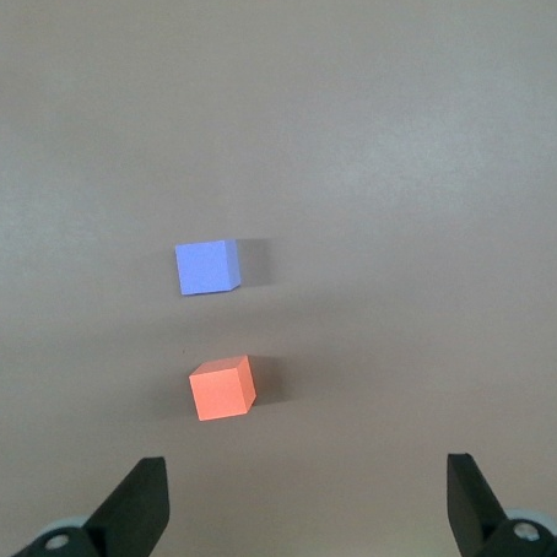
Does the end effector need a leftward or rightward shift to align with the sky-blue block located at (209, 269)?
left
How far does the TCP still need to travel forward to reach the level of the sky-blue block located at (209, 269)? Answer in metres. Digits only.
0.416
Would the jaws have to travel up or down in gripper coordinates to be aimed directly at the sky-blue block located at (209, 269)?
up
